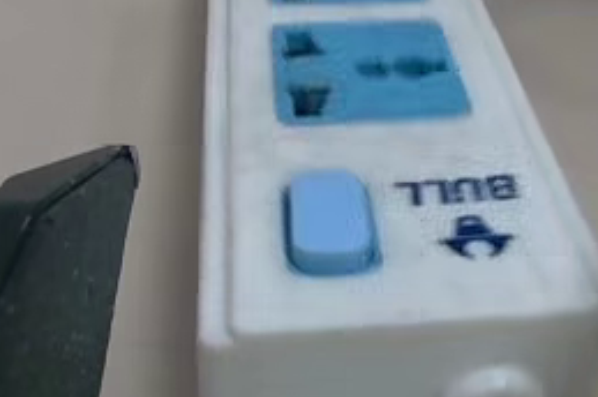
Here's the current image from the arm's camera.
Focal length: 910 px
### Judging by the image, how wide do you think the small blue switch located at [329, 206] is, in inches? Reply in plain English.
The breadth of the small blue switch located at [329, 206] is about 0.5in.

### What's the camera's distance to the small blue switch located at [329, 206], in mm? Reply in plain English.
In this image, the depth of the small blue switch located at [329, 206] is roughly 133mm.

